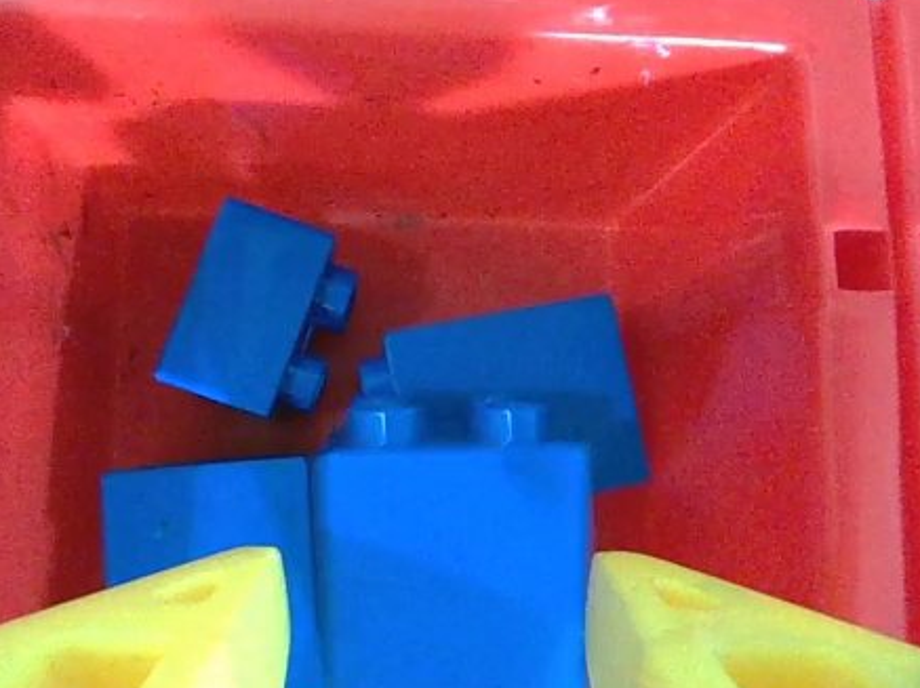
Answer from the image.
- Is a left pan the correct fix for the blue lego @ [268, 287] being off-centre?
- yes
- If the blue lego @ [268, 287] were slid sideways to the farther side edge of the photo, which edge would it reach, left or right?
- right
